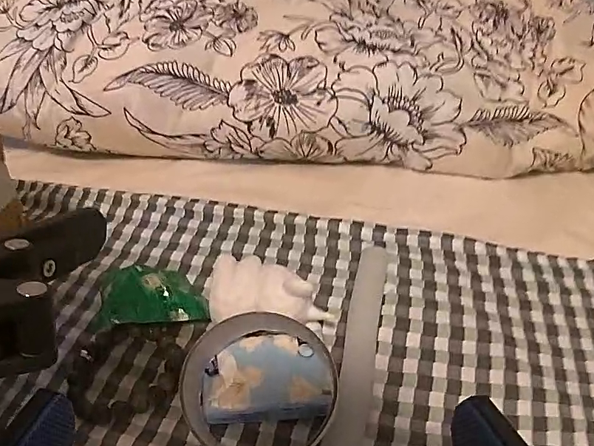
Input: Actual length of the green packet located at (136, 295), please. (in millimetres) Leave out the unit.
Output: 65
Input: The green packet located at (136, 295) or the floral duvet located at (230, 35), which one's closer?
Output: green packet
Input: Report the point-to-point distance between the green packet located at (136, 295) and the floral duvet located at (230, 35). (in millimetres) Leave out the unit.
Output: 299
